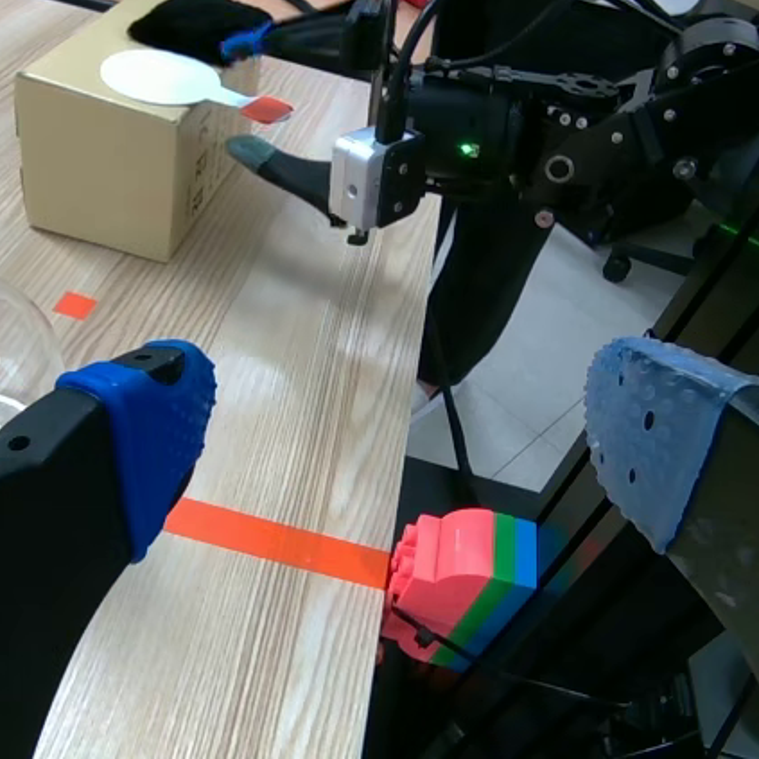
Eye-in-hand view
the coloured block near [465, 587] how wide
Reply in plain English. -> Probably around 6 cm.
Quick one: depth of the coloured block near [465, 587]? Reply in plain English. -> I'd estimate 29 cm.
